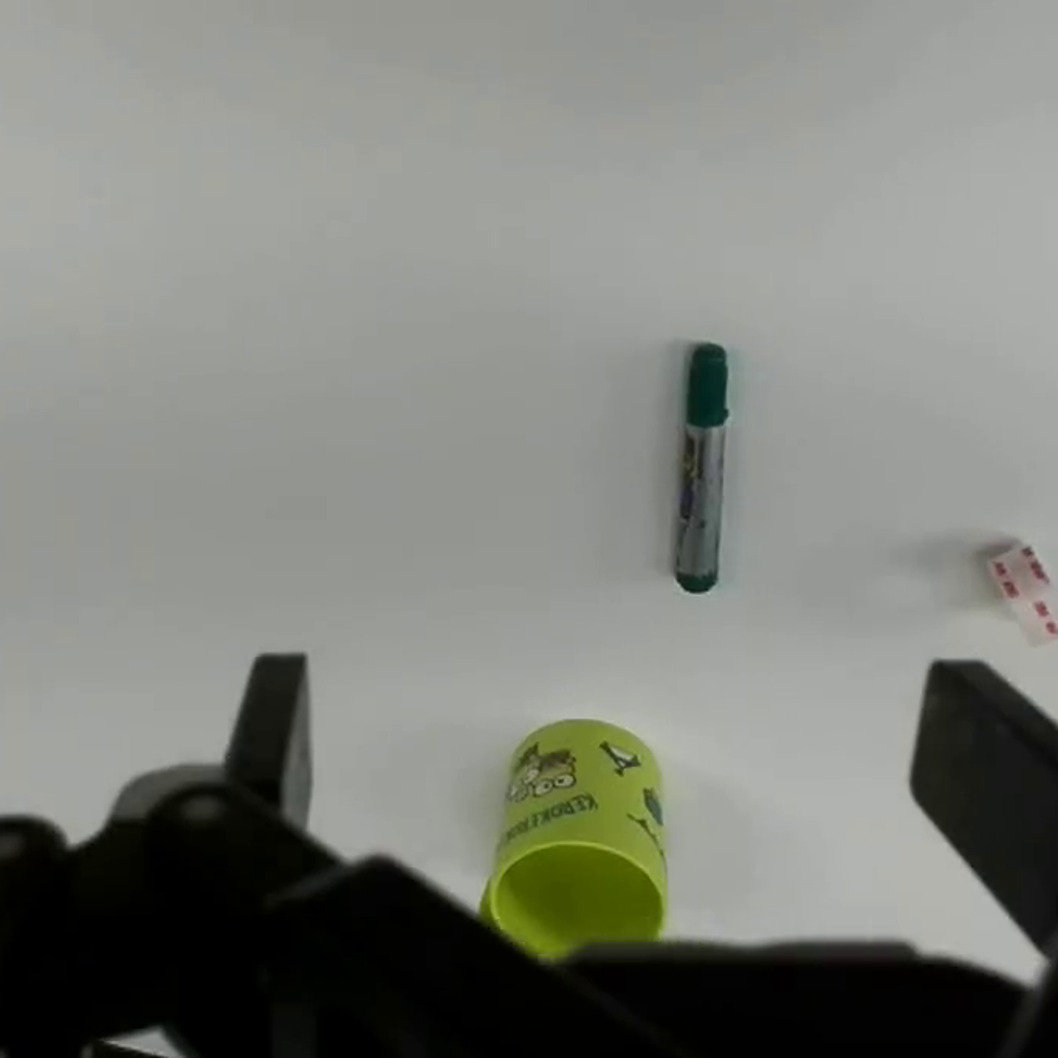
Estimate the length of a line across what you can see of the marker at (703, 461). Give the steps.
Physical span ≈ 11.9 cm
Edges: (695, 592), (711, 343)
Apparent span = √((711 − 695)² + (592 − 343)²) = 250 px
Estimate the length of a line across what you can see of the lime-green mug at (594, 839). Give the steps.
Physical span ≈ 8.0 cm
Edges: (499, 839), (663, 839)
Apparent span = 663 − 499 = 164 px
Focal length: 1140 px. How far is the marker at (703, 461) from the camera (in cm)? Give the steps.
Depth = focal length × physical span / apparent span = 1140 × 11.9 / 250 = 54.3 cm
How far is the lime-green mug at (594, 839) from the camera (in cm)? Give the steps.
Depth = focal length × physical span / apparent span = 1140 × 8.0 / 164 = 55.6 cm
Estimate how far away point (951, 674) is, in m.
0.152
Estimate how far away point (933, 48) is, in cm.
43.0
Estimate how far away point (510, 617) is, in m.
0.587
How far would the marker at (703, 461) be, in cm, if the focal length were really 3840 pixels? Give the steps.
Depth = focal length × physical span / apparent span = 3840 × 11.9 / 250 = 182.8 cm
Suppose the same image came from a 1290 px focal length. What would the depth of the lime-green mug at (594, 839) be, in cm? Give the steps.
Depth = focal length × physical span / apparent span = 1290 × 8.0 / 164 = 62.9 cm
